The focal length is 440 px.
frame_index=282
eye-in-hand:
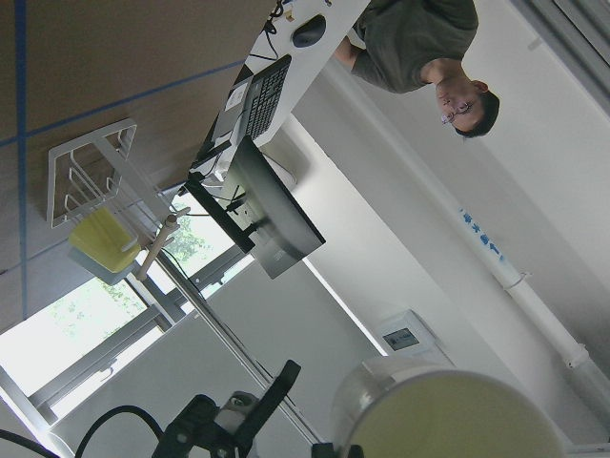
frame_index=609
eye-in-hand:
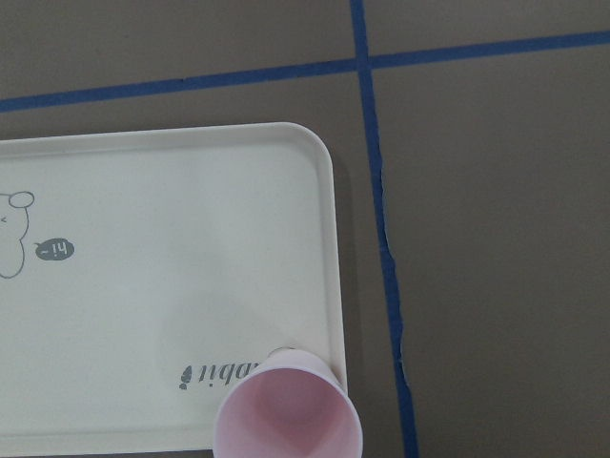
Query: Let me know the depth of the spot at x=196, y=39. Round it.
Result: Approximately 0.3 metres
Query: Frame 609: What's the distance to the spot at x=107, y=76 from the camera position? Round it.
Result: Approximately 0.3 metres
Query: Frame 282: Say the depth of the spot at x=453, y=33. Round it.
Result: Approximately 1.6 metres
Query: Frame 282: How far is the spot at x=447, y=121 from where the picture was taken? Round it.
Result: Approximately 1.8 metres
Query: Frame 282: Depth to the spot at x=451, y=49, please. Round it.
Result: Approximately 1.7 metres
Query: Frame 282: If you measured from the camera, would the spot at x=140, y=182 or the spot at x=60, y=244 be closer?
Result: The spot at x=140, y=182
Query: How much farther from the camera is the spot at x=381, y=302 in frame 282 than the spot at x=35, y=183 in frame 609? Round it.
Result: 2.4 metres
